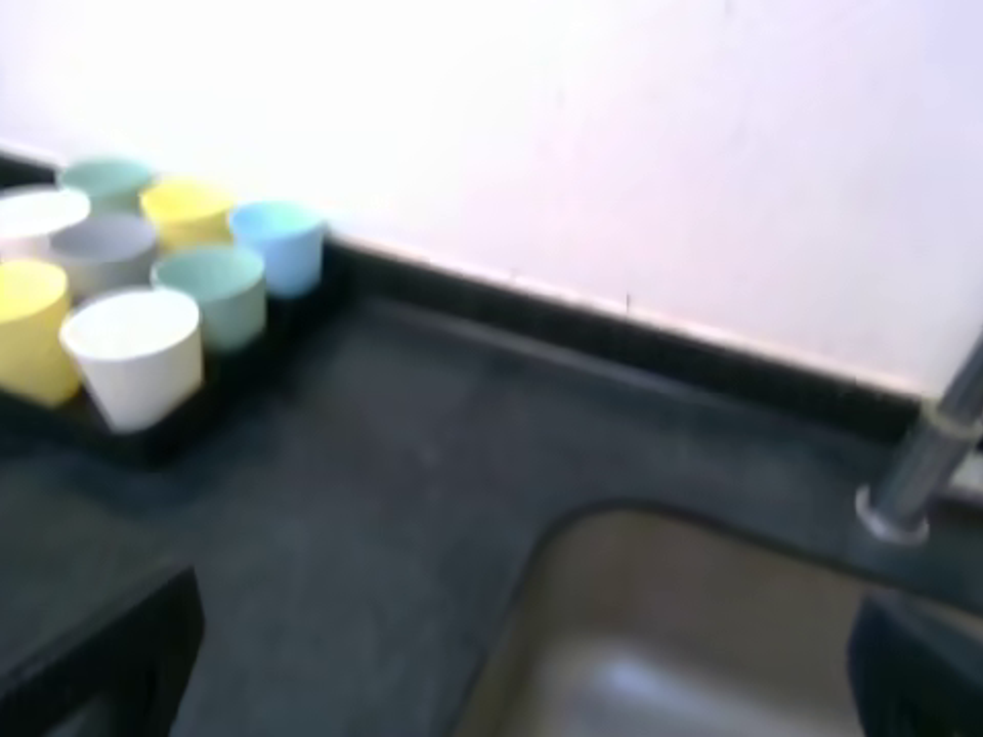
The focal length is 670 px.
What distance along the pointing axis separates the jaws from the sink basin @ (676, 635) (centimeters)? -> 23.6 cm
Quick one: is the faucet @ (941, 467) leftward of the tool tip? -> no
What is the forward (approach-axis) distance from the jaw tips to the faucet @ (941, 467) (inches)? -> 11.0 in
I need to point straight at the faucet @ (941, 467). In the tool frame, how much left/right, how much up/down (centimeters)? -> right 25.8 cm, down 17.5 cm
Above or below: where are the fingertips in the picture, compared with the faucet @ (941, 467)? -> below
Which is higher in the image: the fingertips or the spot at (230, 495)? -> the spot at (230, 495)
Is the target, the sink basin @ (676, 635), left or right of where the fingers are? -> right
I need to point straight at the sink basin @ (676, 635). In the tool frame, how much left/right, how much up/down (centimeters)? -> right 9.4 cm, down 28.1 cm
